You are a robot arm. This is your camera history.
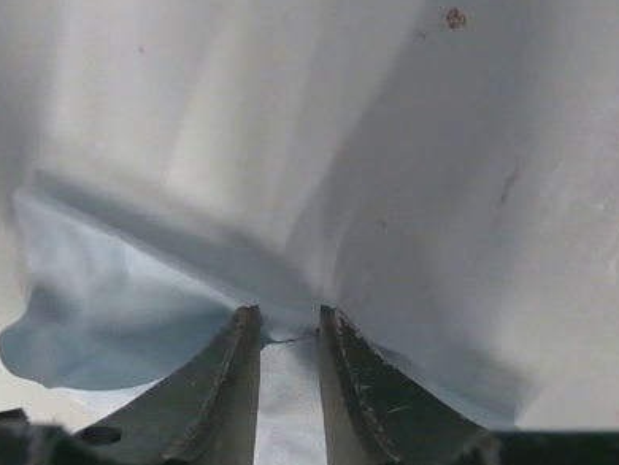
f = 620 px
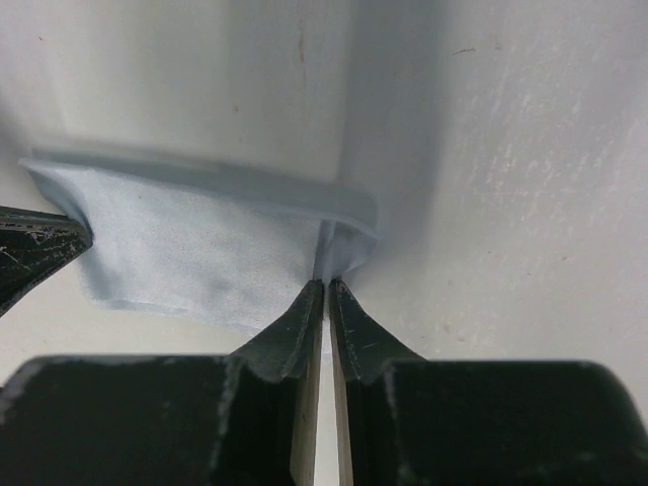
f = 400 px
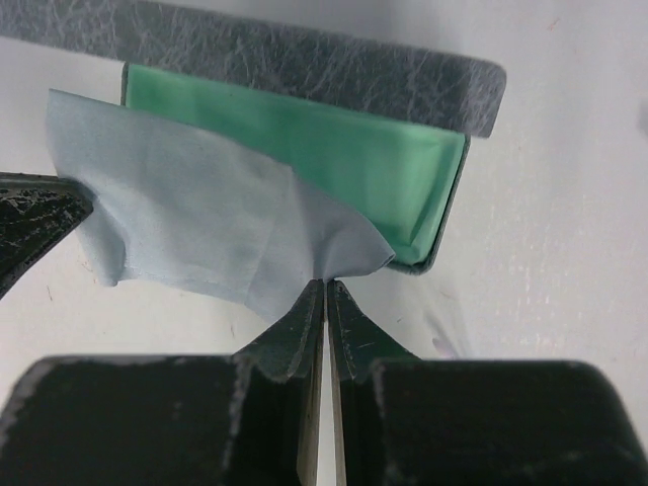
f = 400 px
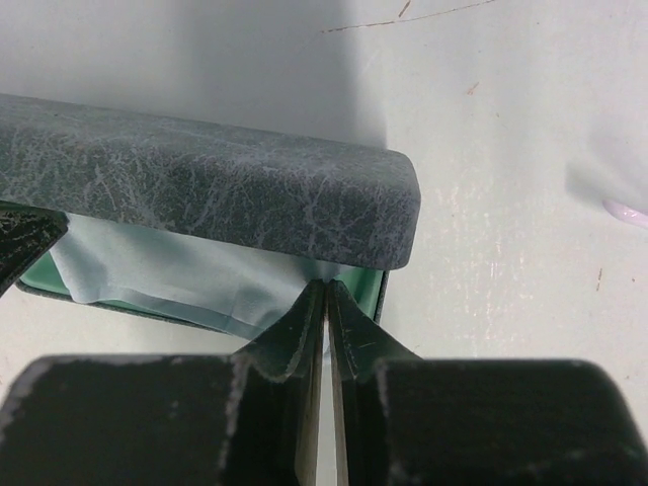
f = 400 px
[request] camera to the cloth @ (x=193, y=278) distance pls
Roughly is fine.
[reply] roughly 17 centimeters
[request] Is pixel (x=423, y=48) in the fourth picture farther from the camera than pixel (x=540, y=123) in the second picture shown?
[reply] yes
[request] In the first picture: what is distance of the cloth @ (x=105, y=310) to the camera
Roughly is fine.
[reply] roughly 18 centimeters
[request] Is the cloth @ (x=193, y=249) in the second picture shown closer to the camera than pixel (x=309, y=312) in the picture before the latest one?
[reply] no
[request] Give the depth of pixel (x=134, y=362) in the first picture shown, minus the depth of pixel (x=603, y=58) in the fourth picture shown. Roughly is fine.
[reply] 4 centimeters
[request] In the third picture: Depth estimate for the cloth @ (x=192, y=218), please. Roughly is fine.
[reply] roughly 15 centimeters
